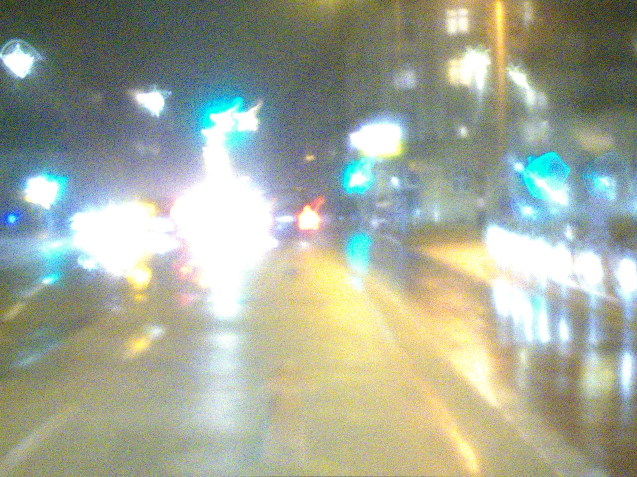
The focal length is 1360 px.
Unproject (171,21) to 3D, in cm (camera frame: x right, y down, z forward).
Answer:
(-700, -1027, 6493)

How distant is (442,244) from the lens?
57644 millimetres

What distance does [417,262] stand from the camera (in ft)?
190

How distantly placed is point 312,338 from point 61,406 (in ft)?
14.0

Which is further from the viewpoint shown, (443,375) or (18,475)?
(443,375)

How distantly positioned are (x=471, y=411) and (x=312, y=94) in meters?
49.0

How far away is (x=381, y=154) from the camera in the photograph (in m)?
57.7

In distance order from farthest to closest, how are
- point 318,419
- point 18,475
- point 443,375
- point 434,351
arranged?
point 434,351
point 443,375
point 318,419
point 18,475

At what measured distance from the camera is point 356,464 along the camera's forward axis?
24.2 feet

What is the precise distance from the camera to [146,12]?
61.4m

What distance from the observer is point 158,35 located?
6430cm

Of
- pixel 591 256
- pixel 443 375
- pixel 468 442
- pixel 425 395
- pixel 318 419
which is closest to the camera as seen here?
pixel 468 442

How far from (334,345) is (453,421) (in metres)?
4.39

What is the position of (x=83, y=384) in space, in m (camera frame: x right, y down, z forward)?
(-1.76, 1.09, 10.22)

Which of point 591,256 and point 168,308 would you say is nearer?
point 168,308

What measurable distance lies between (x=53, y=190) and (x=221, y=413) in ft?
194

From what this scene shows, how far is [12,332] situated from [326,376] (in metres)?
4.72

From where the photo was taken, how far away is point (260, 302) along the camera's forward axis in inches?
683

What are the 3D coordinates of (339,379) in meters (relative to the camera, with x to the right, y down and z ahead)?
(0.16, 1.05, 10.25)

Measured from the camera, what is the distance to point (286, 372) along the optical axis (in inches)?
439

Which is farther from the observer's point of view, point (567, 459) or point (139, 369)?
point (139, 369)

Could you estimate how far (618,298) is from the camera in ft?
61.1

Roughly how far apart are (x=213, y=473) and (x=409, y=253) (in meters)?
44.8
